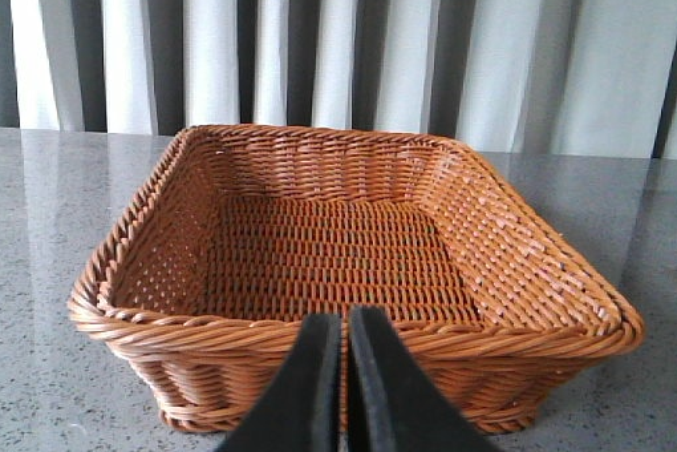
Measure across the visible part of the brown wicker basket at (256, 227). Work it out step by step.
Physical size ≈ 24.0 cm
Edges: (81, 277), (603, 279)
Size in pixels = √((603 - 81)² + (279 - 277)²) = 522 px
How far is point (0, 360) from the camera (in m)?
0.327
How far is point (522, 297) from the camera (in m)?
0.360
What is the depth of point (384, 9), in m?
0.767
